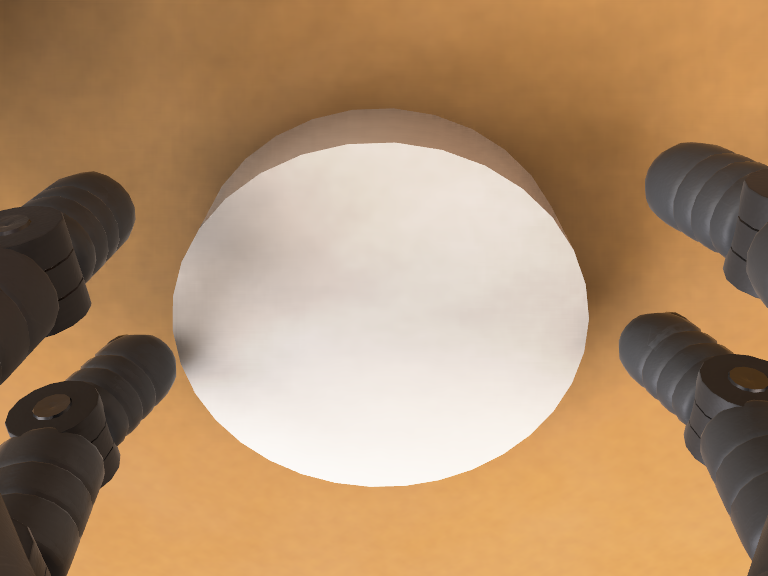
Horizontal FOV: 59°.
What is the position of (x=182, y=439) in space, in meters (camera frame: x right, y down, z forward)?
(-0.057, 0.043, 0.192)

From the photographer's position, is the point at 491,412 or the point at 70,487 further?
the point at 491,412

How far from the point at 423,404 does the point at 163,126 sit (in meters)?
0.083

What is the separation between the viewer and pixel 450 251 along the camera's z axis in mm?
132

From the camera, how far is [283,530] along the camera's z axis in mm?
211

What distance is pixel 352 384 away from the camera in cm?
14.8

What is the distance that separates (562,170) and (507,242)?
0.094ft

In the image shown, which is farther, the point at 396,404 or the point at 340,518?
the point at 340,518

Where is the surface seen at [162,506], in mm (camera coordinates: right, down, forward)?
(-68, 67, 206)

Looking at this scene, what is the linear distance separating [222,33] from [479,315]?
7.7cm

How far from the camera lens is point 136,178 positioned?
15.1 cm

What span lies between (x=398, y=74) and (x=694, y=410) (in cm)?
8.7

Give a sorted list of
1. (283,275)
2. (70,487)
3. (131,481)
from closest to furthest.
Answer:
(70,487)
(283,275)
(131,481)

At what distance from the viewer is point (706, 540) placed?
214mm

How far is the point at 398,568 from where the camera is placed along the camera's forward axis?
221 mm

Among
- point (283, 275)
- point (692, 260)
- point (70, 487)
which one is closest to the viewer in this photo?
point (70, 487)

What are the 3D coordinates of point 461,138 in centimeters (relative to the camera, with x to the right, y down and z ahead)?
(1.6, -3.0, 13.6)

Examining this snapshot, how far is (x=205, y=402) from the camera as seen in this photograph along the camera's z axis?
15.6cm

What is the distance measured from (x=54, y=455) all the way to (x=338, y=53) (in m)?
0.092

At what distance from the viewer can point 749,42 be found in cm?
13.6

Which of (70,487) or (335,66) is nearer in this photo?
(70,487)

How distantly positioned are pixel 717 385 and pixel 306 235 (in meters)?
0.080

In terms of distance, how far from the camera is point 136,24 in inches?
5.28
